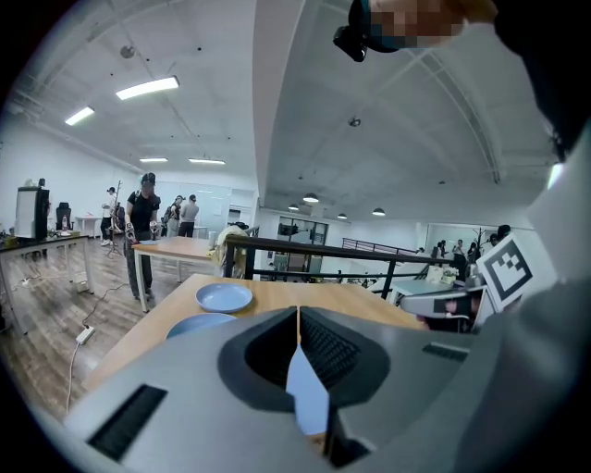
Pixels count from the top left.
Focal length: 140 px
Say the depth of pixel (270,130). about 1.35 m
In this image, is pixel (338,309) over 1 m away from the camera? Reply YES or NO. NO
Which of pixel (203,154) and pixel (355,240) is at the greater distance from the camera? pixel (355,240)
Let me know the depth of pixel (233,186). about 4.87 m
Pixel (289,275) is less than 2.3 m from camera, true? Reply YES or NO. YES
